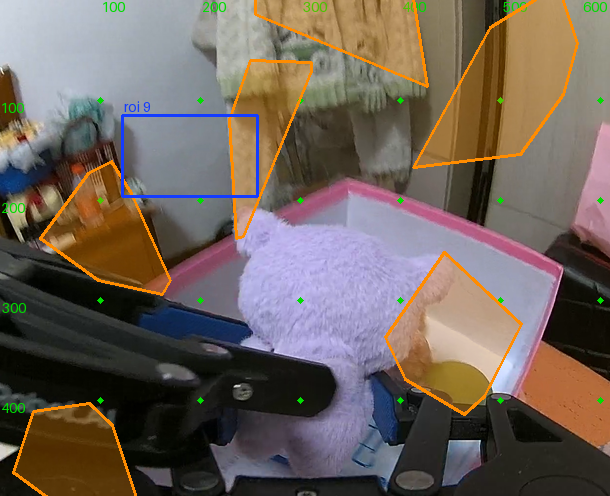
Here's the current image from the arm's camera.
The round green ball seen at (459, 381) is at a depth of 23.0 cm.
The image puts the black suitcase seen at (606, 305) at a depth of 54.3 cm.
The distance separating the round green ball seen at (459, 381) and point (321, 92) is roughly 71.6 cm.
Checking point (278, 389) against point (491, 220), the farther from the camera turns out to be point (491, 220).
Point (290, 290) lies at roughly 13.0 cm from the camera.
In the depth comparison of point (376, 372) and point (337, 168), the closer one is point (376, 372).
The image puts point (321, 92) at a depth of 78.3 cm.
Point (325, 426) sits 11.6 cm from the camera.
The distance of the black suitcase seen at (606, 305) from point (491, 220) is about 41.6 cm.
